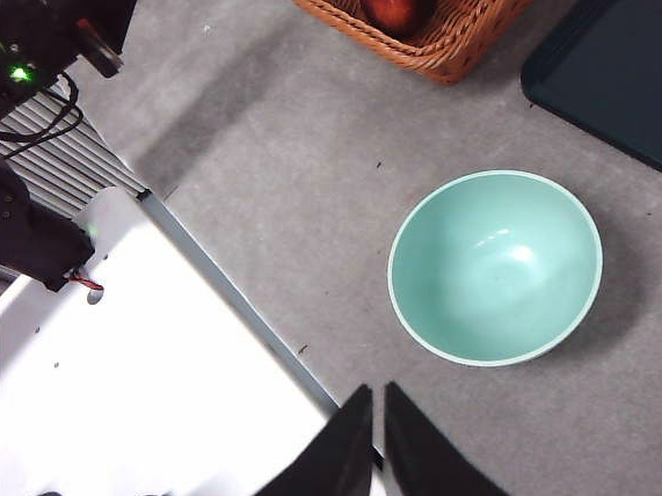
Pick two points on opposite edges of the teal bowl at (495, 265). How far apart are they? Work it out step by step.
Physical size ≈ 12.1 cm
Opposite edges: (387, 268), (602, 268)
Apparent size = 602 - 387 = 215 px
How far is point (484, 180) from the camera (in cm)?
32.2
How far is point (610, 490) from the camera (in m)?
0.28
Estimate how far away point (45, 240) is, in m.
0.46
